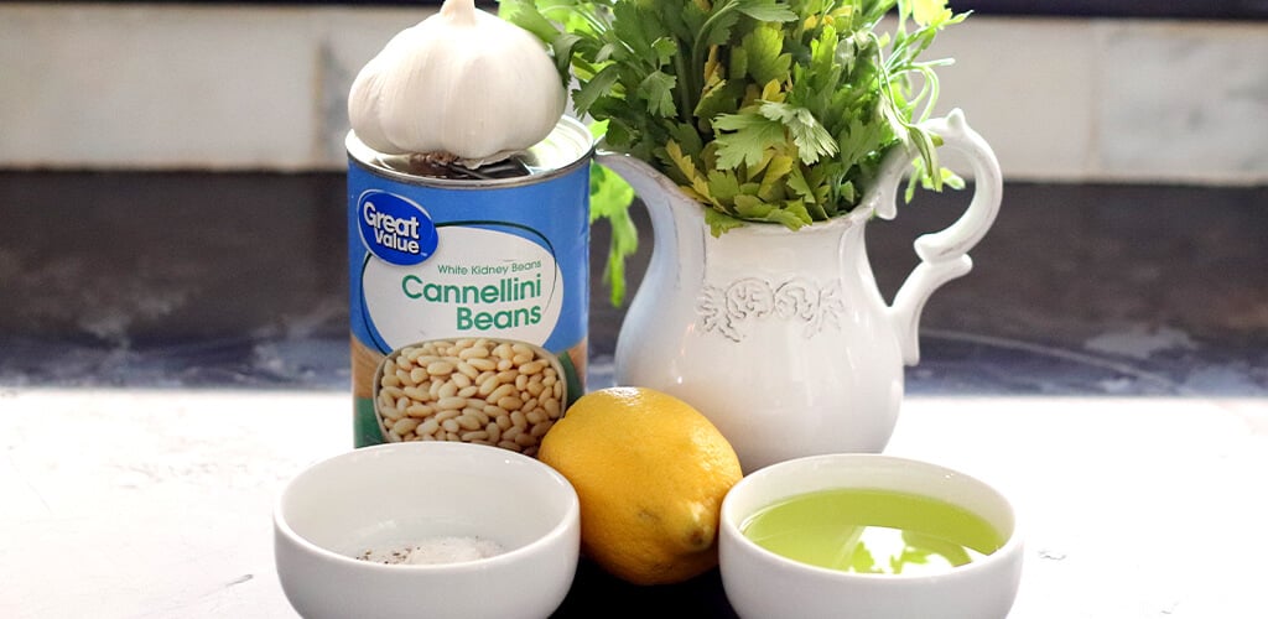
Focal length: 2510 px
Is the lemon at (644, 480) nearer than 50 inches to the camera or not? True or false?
True.
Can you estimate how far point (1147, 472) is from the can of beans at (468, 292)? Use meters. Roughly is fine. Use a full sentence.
The actual distance between the can of beans at (468, 292) and point (1147, 472) is close to 0.26 meters.
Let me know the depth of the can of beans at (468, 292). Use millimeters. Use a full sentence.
The can of beans at (468, 292) is at a depth of 764 millimeters.
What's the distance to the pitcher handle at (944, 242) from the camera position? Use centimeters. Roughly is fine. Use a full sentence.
Relative to the camera, the pitcher handle at (944, 242) sits at a depth of 81 centimeters.
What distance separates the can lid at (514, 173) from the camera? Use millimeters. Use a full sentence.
From where the picture was taken, the can lid at (514, 173) is about 770 millimeters away.
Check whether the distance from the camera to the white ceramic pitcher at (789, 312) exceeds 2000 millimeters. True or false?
False.
